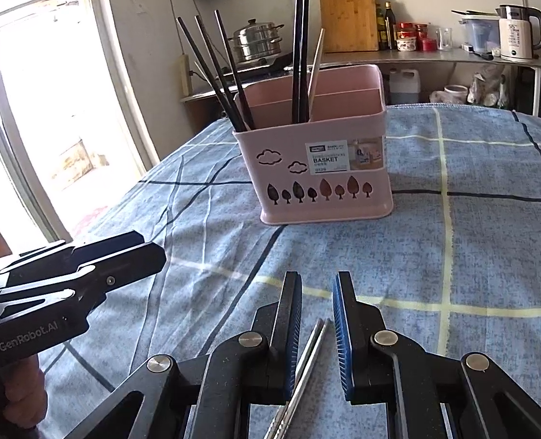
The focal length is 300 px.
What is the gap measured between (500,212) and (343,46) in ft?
4.700

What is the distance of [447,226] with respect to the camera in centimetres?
23.7

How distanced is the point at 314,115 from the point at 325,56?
1.240m

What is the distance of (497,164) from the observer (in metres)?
0.283

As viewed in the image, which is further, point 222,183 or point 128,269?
point 222,183

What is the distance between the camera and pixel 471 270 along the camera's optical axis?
19.4 cm

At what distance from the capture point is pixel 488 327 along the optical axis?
0.505 ft

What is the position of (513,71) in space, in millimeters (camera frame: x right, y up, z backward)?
(1169, 734, -958)

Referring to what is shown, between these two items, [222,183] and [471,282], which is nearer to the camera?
[471,282]

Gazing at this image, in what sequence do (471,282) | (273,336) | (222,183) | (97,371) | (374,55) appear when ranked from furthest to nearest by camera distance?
1. (374,55)
2. (222,183)
3. (97,371)
4. (471,282)
5. (273,336)

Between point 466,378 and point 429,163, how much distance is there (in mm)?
334

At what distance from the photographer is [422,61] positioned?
90.9 cm

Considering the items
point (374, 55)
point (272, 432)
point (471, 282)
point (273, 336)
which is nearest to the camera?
point (273, 336)

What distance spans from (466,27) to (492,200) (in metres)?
1.266

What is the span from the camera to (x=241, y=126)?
28.2cm

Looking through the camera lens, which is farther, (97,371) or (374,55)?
(374,55)

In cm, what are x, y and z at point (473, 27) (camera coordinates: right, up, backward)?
(84.9, 84.6, -86.5)

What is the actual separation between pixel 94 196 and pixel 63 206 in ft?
1.853

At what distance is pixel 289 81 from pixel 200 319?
0.264 meters

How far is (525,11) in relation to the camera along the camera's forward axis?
1.867 ft

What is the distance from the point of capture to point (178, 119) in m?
1.493

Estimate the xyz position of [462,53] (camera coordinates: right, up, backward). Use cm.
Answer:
(81.9, 73.8, -95.4)

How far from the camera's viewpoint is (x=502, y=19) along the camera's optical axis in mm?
668
